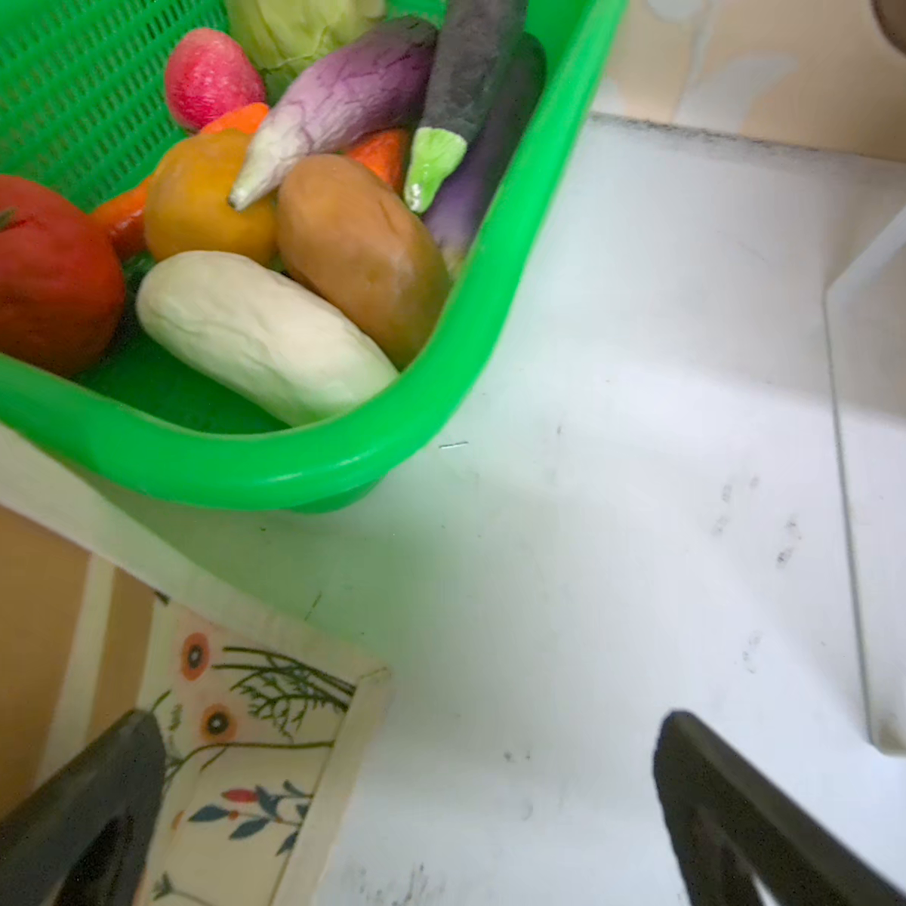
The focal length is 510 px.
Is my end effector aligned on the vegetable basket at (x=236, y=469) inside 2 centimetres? No
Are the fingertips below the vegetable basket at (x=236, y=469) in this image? Yes
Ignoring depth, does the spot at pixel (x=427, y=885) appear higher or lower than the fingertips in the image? Lower
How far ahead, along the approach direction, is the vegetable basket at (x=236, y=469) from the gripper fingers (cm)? 3.6 centimetres
